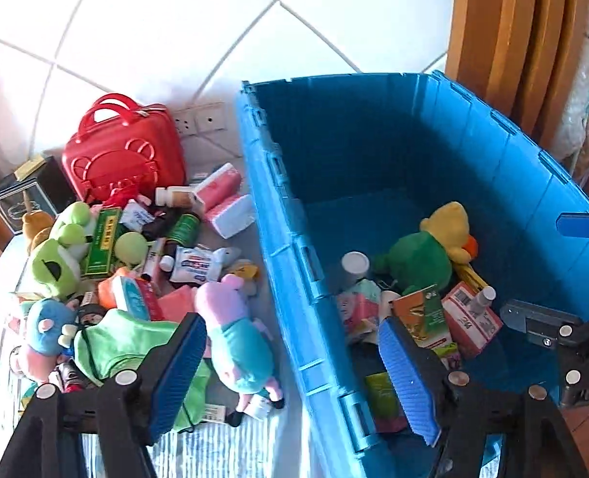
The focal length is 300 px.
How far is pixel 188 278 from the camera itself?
0.372m

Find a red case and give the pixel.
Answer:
(123, 155)

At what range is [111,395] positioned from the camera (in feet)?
0.210

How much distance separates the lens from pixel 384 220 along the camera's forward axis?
1.345 feet

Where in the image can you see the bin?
(281,185)

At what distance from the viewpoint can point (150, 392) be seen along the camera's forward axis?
0.230ft

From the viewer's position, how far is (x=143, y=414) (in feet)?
0.205

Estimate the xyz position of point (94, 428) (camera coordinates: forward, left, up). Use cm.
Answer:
(5.7, 5.6, -5.4)

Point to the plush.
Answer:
[423, 253]

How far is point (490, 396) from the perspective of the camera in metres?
0.067

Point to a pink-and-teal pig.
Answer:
[236,334]

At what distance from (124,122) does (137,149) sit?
2.40 inches

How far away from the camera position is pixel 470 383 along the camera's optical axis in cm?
7.3

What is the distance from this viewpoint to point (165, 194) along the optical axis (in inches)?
18.38

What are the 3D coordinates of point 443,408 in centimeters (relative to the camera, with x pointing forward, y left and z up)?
(6.6, -4.2, -4.8)
